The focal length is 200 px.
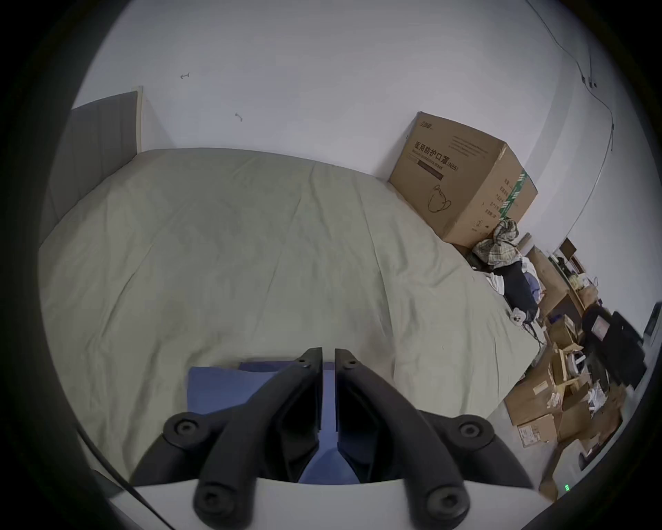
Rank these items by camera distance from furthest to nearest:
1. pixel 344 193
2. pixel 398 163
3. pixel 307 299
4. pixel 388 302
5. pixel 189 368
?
pixel 398 163, pixel 344 193, pixel 388 302, pixel 307 299, pixel 189 368

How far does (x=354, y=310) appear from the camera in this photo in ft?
1.114

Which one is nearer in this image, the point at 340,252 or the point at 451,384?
the point at 451,384

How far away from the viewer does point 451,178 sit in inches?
27.20

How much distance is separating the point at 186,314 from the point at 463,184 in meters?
0.943

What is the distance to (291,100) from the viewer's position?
0.704m

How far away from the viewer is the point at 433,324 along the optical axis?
37.2cm

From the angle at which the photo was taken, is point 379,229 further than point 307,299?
Yes

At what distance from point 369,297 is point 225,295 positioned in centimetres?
25.7

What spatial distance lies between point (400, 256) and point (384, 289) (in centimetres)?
15.5

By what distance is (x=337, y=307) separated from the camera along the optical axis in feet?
1.087

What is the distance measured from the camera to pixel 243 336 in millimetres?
245

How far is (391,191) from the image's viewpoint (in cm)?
96.5

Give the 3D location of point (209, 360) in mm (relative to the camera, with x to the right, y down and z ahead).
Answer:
(-158, 123, 203)

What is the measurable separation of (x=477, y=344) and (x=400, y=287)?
0.256 m

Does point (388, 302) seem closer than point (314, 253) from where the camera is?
Yes

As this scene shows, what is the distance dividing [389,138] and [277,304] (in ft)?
3.607

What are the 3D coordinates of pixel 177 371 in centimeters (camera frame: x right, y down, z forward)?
(-19.5, 13.5, 17.3)

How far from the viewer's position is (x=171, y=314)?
220 millimetres

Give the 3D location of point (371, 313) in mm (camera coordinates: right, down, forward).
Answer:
(73, 87, 344)

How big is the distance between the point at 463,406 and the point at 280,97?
1243 mm

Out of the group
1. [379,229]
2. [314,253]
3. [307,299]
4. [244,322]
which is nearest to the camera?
[244,322]

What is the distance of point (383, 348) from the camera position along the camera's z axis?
29.8 centimetres
